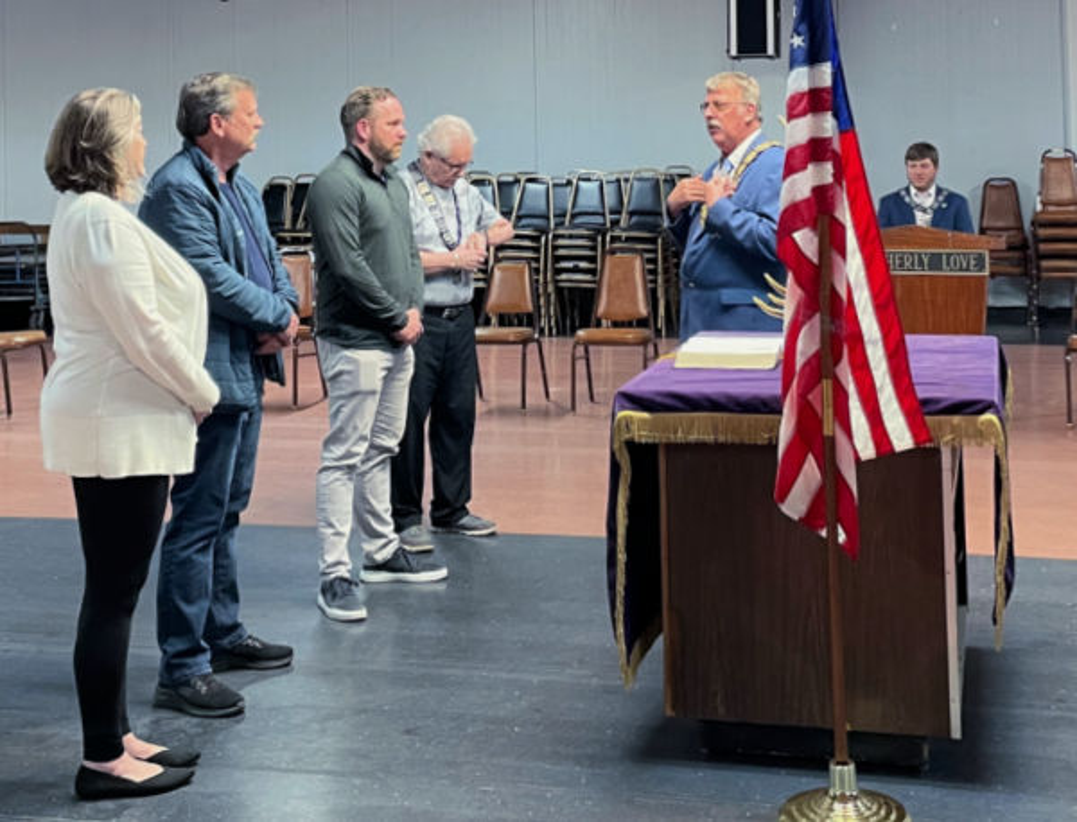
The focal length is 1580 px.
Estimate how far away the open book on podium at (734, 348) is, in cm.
368.2
